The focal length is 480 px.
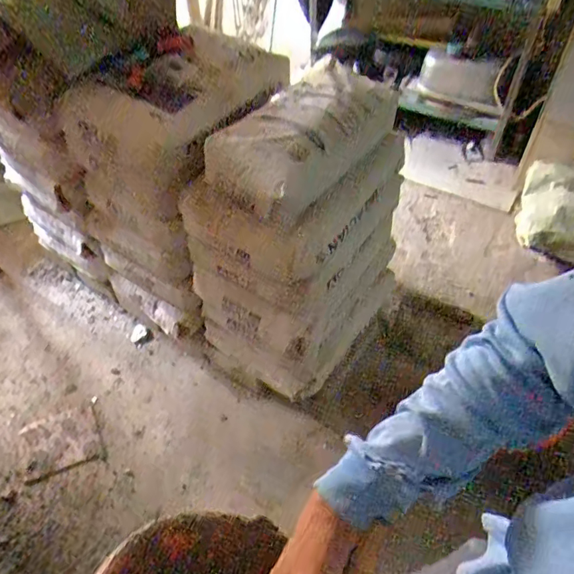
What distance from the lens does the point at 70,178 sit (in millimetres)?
1374

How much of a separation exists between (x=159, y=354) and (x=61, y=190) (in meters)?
0.602

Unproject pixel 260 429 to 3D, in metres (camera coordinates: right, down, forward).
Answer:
(-0.080, 0.426, 1.431)

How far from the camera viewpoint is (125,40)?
45.22 inches

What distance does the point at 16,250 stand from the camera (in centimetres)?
199.4

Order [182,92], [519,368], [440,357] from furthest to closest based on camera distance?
[440,357]
[182,92]
[519,368]

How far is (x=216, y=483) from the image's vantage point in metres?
1.353

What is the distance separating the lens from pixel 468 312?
64.29 inches

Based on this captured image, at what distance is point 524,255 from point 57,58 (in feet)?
5.019

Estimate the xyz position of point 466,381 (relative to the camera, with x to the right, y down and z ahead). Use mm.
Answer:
(148, 78, 396)

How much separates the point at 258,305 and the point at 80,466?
0.715 metres

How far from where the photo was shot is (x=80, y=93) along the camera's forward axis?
1.164m

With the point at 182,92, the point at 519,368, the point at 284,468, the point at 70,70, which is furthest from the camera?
the point at 284,468

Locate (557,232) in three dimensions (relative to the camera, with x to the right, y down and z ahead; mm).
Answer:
(885, -177, 1566)

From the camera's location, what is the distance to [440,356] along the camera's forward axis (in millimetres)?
1520

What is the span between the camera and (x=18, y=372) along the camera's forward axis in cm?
160.9

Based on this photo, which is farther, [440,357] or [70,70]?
[440,357]

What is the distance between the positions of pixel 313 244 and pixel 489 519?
792 mm

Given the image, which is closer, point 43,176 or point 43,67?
point 43,67

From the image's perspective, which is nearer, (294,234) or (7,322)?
(294,234)

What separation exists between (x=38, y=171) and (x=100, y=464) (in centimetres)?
89.2

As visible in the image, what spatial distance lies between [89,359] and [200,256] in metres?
0.675

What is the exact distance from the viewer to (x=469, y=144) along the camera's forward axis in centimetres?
203.1
